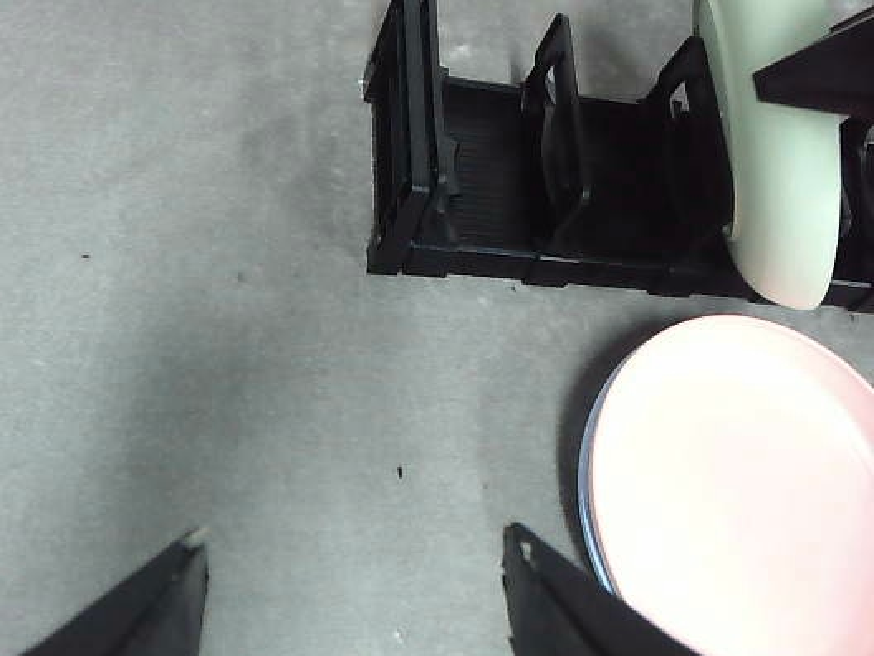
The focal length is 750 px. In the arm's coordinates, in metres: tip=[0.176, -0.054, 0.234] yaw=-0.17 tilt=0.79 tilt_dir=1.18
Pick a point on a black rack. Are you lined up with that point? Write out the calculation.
Black rack: pixel (533, 183)
Going straight down, the gripper lands at: (251, 640)
Gap right in the picture: about 0.139 m
Gap up in the picture: about 0.235 m
Picture right, in the arm's axes = (cos(yaw), sin(yaw)) = (cos(-0.17), sin(-0.17)) = (0.986, -0.169)
Picture up, in the arm's axes = (-sin(yaw), cos(yaw)) = (0.169, 0.986)
Move = gap right * picture right + gap up * picture up = 0.139 * (0.986, -0.169) + 0.235 * (0.169, 0.986) = (0.177, 0.208) m
Target = tip + move = (0.176, -0.054) + (0.177, 0.208) = (0.353, 0.154) m
Length of the move = sqrt(0.177^2 + 0.208^2) = 0.273 m
Lined up (within 0.02 m)? 0.273 >= 0.02, so no
